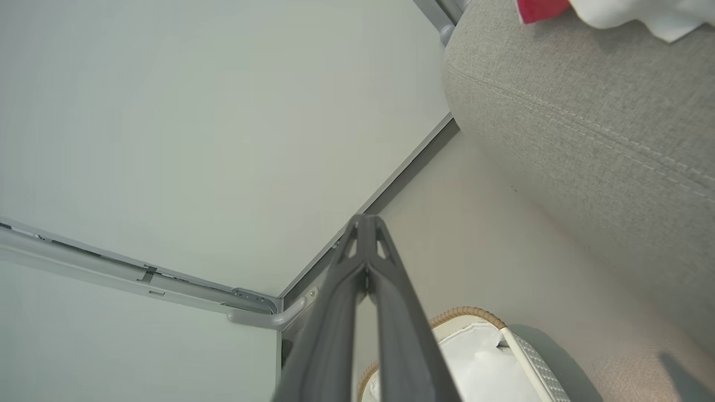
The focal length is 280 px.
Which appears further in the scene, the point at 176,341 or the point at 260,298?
the point at 260,298

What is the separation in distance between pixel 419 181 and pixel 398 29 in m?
0.370

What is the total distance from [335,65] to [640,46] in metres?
0.499

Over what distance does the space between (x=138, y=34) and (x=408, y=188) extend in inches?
26.24

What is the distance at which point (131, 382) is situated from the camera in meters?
0.529

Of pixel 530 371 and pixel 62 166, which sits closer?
pixel 530 371

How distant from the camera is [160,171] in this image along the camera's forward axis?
60.8 centimetres

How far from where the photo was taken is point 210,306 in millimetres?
746

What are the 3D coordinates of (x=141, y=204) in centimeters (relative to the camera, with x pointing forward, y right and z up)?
(64.3, -51.7, -1.1)

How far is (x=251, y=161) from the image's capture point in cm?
64.1

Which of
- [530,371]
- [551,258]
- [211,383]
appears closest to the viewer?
[530,371]

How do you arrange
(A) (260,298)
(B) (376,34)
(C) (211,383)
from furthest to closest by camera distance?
(A) (260,298) → (C) (211,383) → (B) (376,34)

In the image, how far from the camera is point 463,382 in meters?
0.393

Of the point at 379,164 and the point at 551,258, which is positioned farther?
the point at 379,164

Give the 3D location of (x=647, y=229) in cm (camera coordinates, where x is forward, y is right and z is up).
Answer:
(15.0, 16.7, -1.7)

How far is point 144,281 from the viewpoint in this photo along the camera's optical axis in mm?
711

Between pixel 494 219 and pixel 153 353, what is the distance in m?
0.782

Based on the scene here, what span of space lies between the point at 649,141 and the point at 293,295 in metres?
0.985

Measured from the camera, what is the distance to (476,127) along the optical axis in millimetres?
311

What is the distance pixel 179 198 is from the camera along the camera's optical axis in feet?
2.152

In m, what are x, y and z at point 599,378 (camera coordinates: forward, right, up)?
(0.321, 0.298, -0.221)

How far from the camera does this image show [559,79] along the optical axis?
0.623 feet

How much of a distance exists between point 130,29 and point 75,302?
22.31 inches
